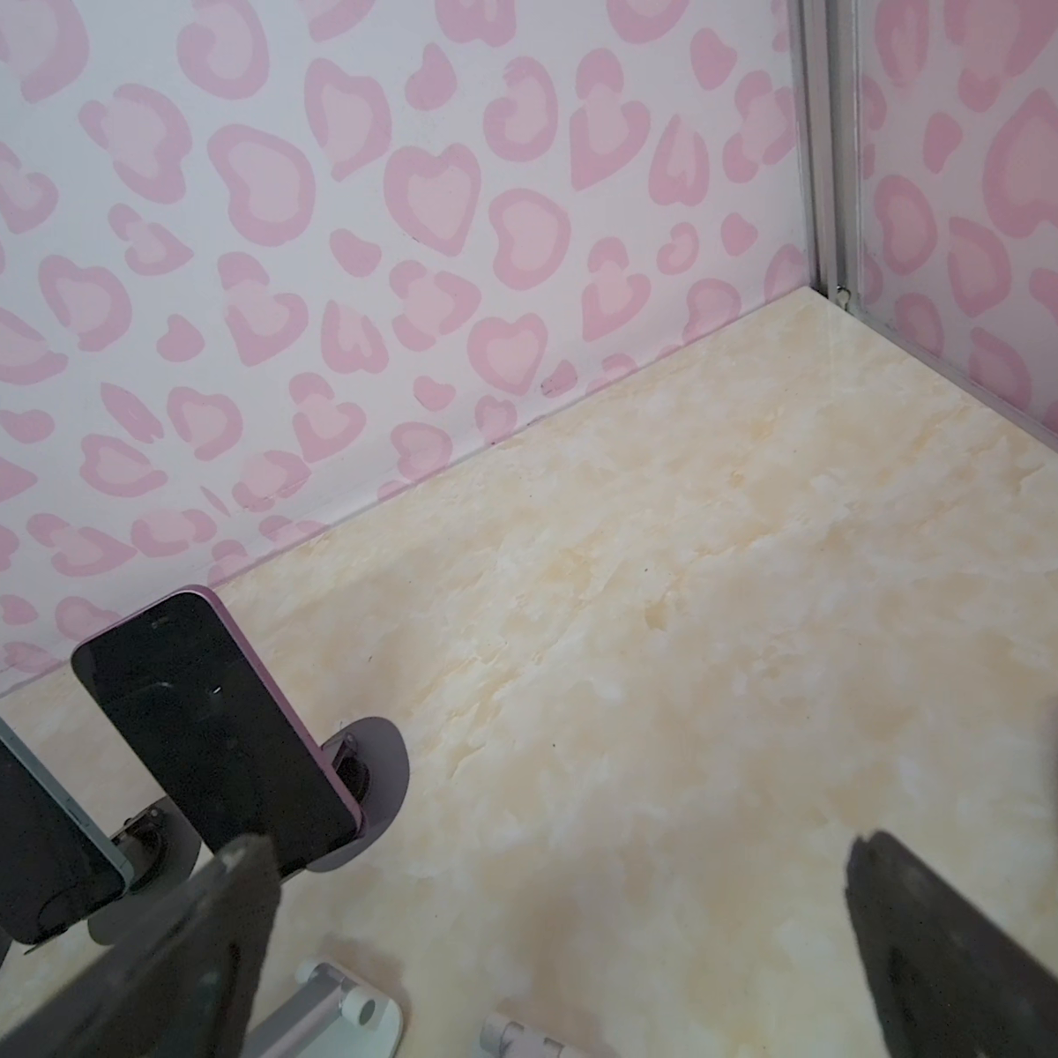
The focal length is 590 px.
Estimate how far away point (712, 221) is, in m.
0.508
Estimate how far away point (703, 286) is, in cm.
54.0
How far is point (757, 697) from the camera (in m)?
0.306
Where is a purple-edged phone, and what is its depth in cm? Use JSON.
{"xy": [170, 670], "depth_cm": 27.2}
